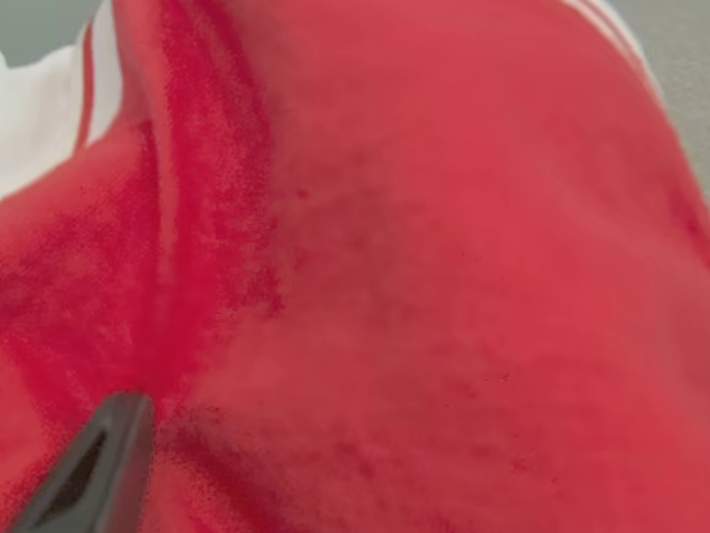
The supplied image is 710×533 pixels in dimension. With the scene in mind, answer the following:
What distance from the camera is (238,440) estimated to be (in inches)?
3.43

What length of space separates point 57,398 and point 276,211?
3.7 cm

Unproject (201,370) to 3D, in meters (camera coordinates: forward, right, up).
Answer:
(0.098, -0.019, -0.013)

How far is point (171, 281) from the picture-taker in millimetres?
105

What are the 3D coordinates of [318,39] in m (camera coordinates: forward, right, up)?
(0.107, -0.005, 0.028)

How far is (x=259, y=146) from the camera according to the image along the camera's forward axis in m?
0.11

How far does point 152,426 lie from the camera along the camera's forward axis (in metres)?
0.10

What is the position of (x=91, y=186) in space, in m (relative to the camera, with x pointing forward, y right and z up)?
(0.111, -0.036, 0.011)

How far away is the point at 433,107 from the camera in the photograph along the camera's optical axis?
100 mm

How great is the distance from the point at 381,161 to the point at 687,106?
327 mm

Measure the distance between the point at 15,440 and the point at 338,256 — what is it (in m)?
0.05

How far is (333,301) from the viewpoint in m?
0.09

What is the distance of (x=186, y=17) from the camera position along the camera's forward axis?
12.3 cm

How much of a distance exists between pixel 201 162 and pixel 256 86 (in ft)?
0.04

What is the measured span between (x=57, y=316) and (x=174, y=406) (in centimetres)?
2.2

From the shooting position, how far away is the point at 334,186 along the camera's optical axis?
96 mm

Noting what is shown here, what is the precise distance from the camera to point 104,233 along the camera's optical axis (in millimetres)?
109
